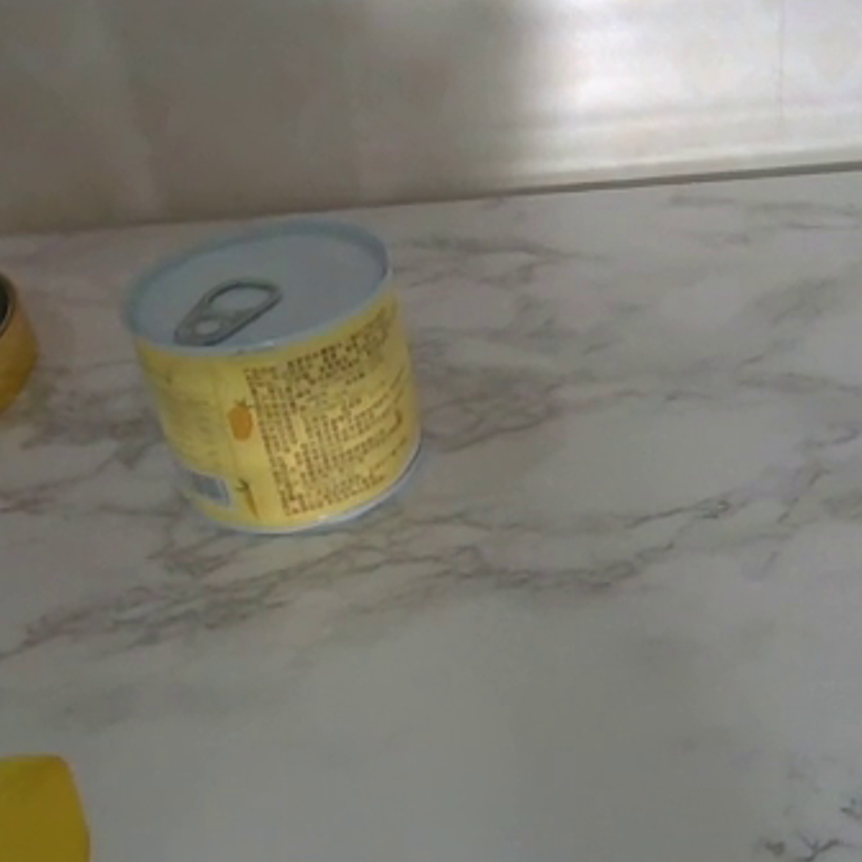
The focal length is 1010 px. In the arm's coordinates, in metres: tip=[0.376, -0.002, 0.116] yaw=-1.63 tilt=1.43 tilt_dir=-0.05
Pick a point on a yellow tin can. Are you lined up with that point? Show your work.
Yellow tin can: pixel (273, 375)
Spot straight below the gripper: below the image
Gap right in the image ≈ -0.082 m
Gap up in the image ≈ 0.163 m
Image right, in the arm's axes = (cos(yaw), sin(yaw)) = (cos(-1.63), sin(-1.63)) = (-0.059, -0.998)
Image up, in the arm's axes = (-sin(yaw), cos(yaw)) = (0.998, -0.059)
Move = gap right × image right + gap up × image up = -0.082 × (-0.059, -0.998) + 0.163 × (0.998, -0.059) = (0.168, 0.072) m
Target = tip + move = (0.376, -0.002) + (0.168, 0.072) = (0.544, 0.070) m
Length of the move = √(0.168² + 0.072²) = 0.183 m
Lined up (within 0.02 m)? 0.183 ≥ 0.02, so no
